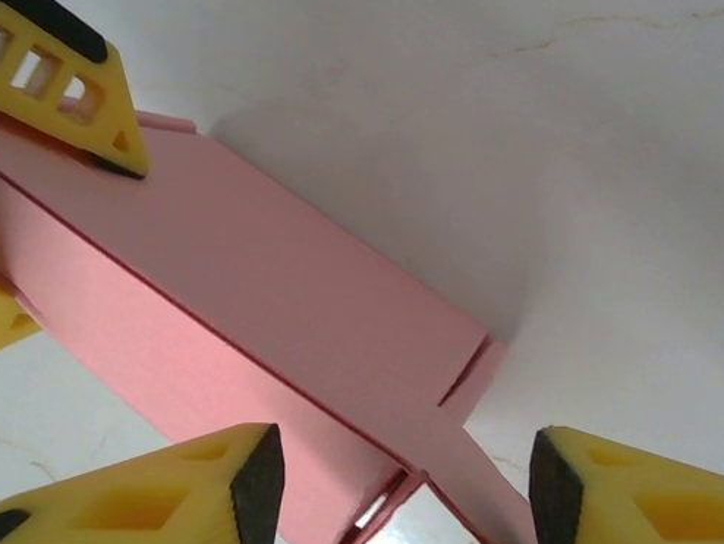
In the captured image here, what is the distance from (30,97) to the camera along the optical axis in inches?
5.15

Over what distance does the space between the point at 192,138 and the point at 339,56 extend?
6.7cm

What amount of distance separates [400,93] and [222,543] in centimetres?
18.8

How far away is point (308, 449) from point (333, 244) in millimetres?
102

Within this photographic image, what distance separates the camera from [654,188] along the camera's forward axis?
0.642 ft

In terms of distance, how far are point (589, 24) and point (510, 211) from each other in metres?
0.075

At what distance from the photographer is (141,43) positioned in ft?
0.859

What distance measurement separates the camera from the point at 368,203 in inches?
8.96

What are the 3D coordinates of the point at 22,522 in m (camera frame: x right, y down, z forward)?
(-0.037, 0.027, 0.065)

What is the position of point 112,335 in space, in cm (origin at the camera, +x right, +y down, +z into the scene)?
(-5.3, 1.3, 12.7)

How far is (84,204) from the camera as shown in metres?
0.130

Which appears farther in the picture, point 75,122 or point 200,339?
point 75,122

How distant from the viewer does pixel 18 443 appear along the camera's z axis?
0.916 feet

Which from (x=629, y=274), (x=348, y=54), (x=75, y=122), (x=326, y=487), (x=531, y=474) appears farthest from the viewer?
(x=348, y=54)

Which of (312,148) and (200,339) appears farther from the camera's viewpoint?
(312,148)

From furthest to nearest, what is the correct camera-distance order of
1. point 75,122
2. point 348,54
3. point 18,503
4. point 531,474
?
point 348,54
point 75,122
point 531,474
point 18,503

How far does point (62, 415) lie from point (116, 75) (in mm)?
187

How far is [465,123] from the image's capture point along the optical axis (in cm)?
21.6

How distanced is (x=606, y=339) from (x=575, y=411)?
0.028 m

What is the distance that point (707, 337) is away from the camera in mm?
190

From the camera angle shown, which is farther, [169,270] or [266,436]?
[169,270]

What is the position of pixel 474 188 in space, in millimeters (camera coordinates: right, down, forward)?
(43, -32, 215)

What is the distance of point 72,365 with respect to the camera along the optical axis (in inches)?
10.67
